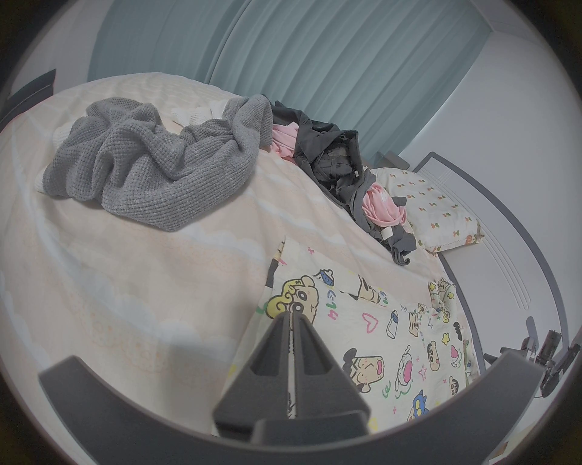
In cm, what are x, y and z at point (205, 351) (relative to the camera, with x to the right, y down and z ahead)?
(-4.9, 6.8, 7.0)

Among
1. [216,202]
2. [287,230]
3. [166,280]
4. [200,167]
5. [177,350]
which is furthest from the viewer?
[287,230]

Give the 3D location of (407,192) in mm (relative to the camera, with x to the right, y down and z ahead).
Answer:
(600, -204, 674)

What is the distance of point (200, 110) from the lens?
0.670 ft

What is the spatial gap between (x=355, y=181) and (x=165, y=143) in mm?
285

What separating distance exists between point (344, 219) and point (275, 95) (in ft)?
3.83

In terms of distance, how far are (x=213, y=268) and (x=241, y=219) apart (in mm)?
58

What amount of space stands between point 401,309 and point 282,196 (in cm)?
23.3

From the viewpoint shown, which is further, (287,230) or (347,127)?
(347,127)

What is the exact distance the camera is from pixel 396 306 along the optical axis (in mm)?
176

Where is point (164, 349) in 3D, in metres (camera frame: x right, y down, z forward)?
(-0.069, 0.063, 0.058)

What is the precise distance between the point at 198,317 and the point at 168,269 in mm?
38

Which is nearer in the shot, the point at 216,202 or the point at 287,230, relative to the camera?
the point at 216,202

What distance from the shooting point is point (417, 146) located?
97.7 centimetres

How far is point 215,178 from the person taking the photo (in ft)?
0.40

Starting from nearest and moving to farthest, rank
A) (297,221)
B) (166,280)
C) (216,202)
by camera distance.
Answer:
(166,280) < (216,202) < (297,221)

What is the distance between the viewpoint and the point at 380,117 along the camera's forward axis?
3.242 feet

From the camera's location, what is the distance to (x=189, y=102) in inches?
12.01

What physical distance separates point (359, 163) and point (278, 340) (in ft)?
0.96

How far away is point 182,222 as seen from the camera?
111 millimetres

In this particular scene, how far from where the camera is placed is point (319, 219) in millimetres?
225

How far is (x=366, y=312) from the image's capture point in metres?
0.14
